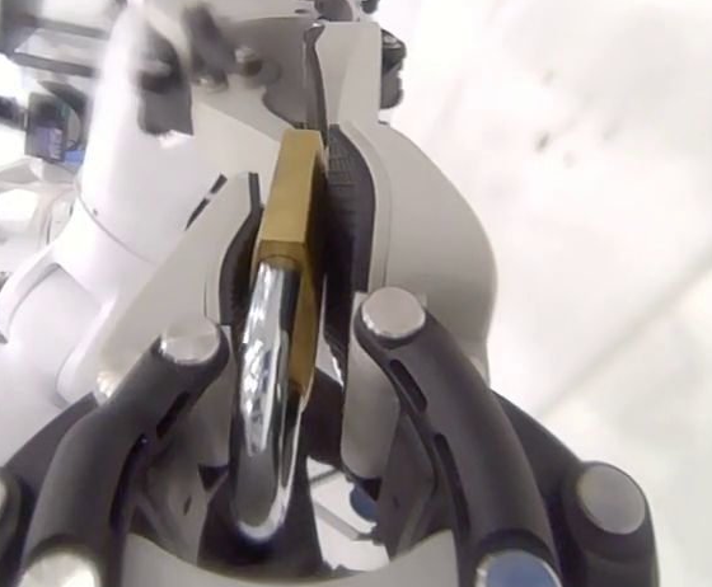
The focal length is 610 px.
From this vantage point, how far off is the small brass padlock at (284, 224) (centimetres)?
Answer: ~10.2 cm
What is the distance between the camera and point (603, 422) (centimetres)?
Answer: ~28.7 cm
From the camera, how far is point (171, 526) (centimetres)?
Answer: ~8.0 cm
